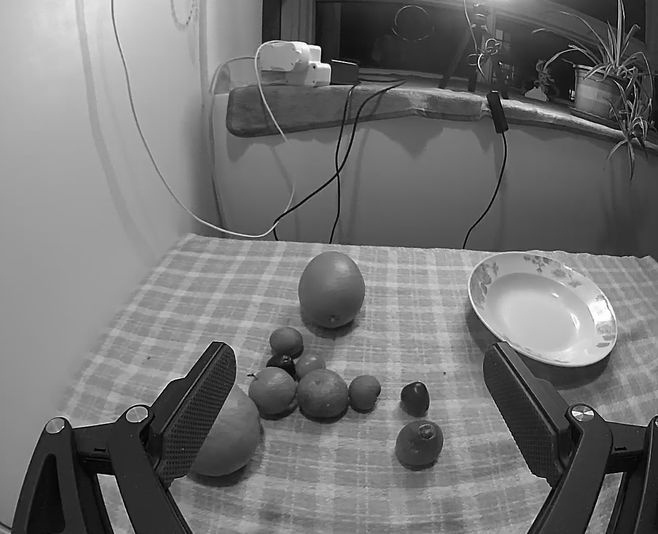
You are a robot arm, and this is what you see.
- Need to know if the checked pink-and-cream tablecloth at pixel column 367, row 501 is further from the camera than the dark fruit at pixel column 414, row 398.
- No
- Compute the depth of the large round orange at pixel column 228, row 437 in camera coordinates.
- 17.7 cm
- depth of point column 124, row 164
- 32.9 cm
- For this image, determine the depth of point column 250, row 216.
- 61.2 cm
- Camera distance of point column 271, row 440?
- 21.8 cm
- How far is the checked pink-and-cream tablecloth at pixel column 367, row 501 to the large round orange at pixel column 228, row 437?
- 10.0 cm
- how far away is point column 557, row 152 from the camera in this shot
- 45.7 cm
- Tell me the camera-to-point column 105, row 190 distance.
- 30.2 cm
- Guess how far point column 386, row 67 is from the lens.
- 109.4 cm
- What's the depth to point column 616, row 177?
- 45.2 cm
